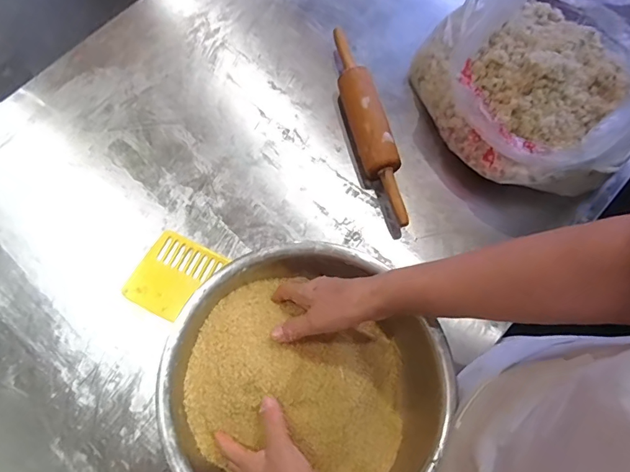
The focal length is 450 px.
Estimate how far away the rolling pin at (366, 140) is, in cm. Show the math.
Edge pixels: (335, 28), (401, 228)
Actual span ≈ 32.4 cm
Apparent span = √((401 − 335)² + (228 − 28)²) = 211 px
Depth = focal length × actual span ÷ apparent span = 450 × 32.4 ÷ 211 = 69.1 cm
